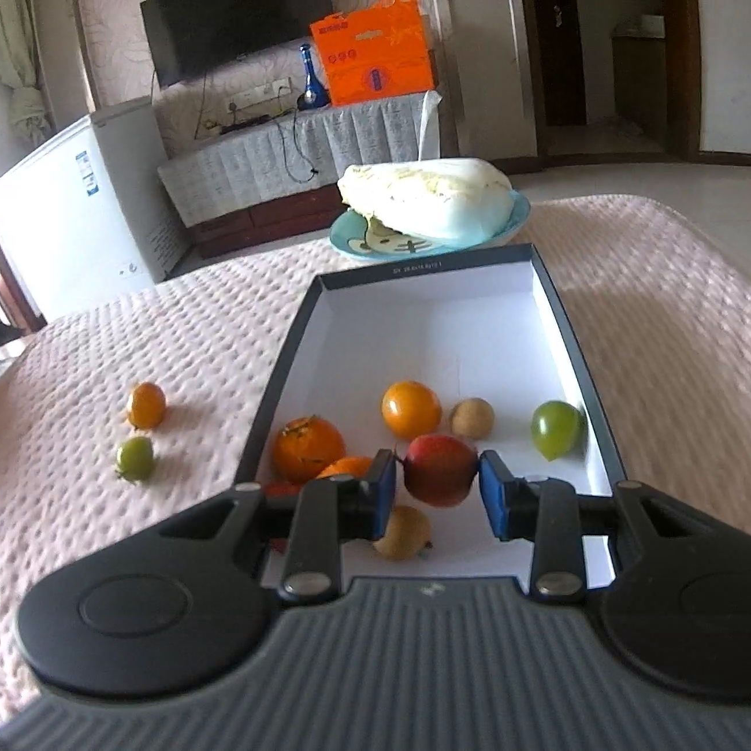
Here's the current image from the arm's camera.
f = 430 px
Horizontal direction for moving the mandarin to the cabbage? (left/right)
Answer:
right
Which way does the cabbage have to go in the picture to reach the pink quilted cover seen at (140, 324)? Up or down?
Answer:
down
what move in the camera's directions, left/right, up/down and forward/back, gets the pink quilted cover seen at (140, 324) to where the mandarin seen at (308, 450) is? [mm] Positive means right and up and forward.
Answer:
+282, -83, -210
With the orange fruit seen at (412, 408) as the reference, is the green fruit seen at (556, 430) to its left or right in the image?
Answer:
right
